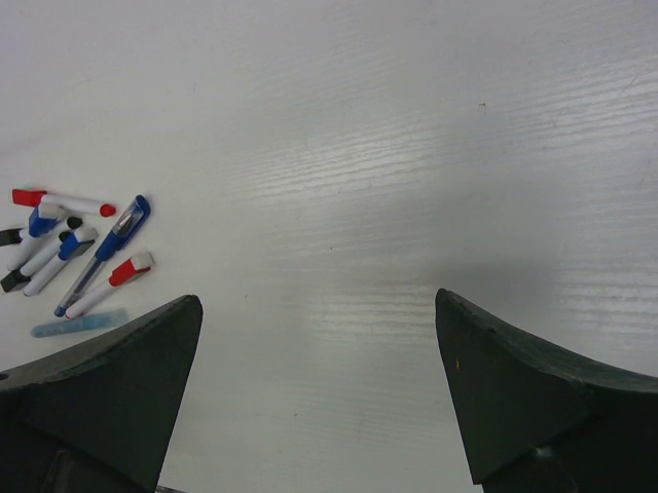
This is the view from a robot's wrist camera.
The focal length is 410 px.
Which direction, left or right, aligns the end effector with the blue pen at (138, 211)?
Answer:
left
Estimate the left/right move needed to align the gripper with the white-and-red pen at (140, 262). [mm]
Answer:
125 left
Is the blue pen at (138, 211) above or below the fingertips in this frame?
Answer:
above
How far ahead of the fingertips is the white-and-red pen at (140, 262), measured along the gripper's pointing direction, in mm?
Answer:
91
